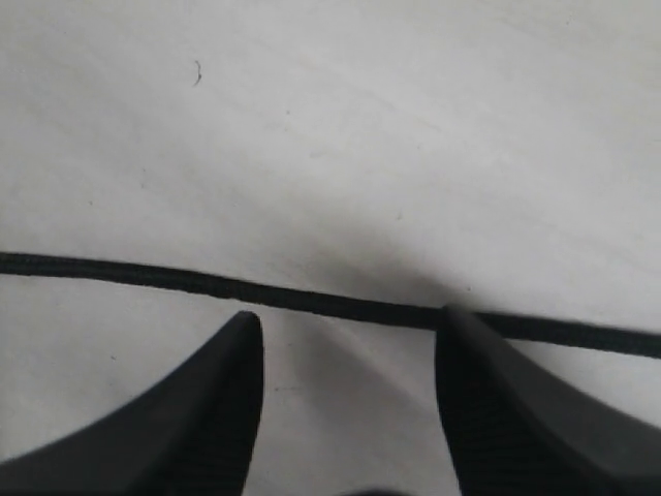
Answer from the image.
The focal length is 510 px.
(1) Please tell me the depth of pixel <57, 293> as seen from the camera. Answer in a sentence.
Solution: That's 16.2 cm.
(2) What's the distance from my viewpoint to pixel <295, 317>? Tell me briefly.
Solution: Approximately 15.4 cm.
(3) Find the depth of pixel <306, 212>. Answer in a sentence.
Solution: Pixel <306, 212> sits about 15.2 cm away.
(4) Estimate the real-world distance between pixel <306, 212> and pixel <311, 349>. Tell me briefly.
Solution: Best guess: 4.2 cm.
(5) How far from pixel <638, 368> is pixel <295, 317>? Answer in a sentence.
Solution: I'd say 9.8 cm.
(6) Camera-to-pixel <113, 272> range? Tell me briefly.
Solution: Looks like 15.9 cm.
